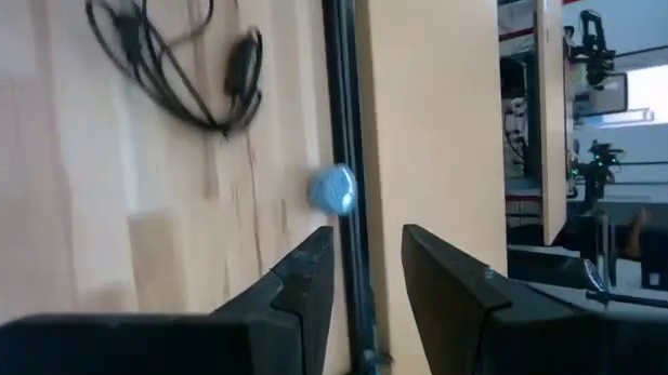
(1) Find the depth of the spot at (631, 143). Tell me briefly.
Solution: Seen from the camera, the spot at (631, 143) lies at a depth of 11.2ft.
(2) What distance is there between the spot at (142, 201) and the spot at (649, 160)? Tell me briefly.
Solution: A string stretched from the spot at (142, 201) to the spot at (649, 160) would measure 14.5ft.
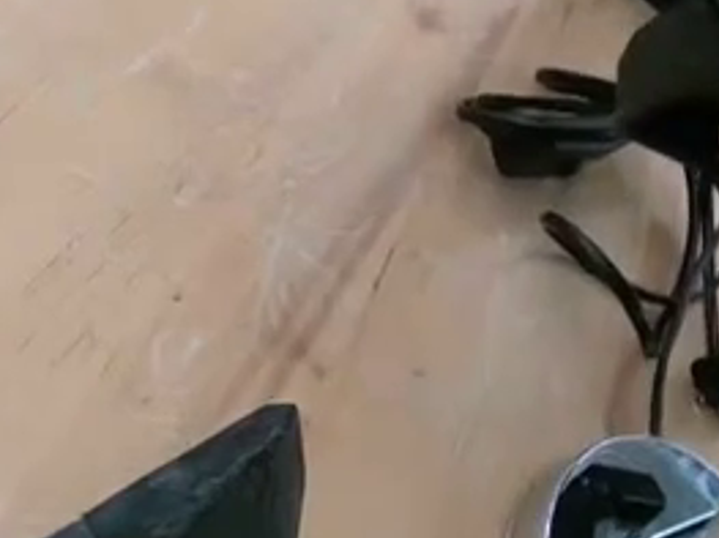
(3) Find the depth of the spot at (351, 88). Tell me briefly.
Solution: Seen from the camera, the spot at (351, 88) lies at a depth of 1.0ft.
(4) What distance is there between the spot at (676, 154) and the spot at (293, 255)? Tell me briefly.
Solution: A string stretched from the spot at (676, 154) to the spot at (293, 255) would measure 0.4ft.
